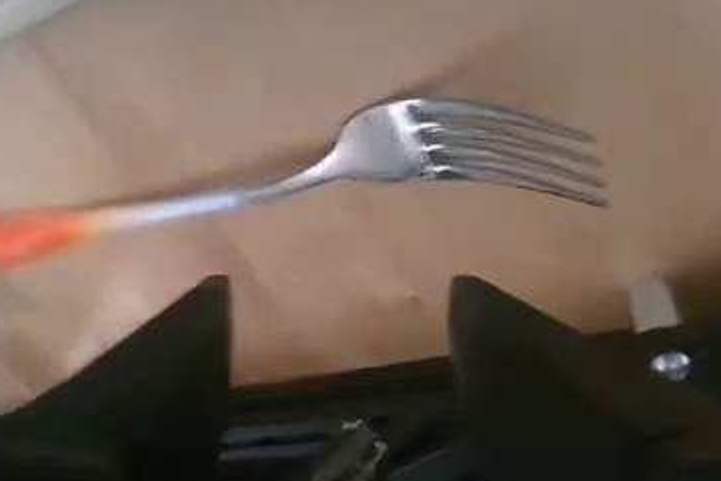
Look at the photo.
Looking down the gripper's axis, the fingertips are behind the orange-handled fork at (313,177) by 2.8 inches.
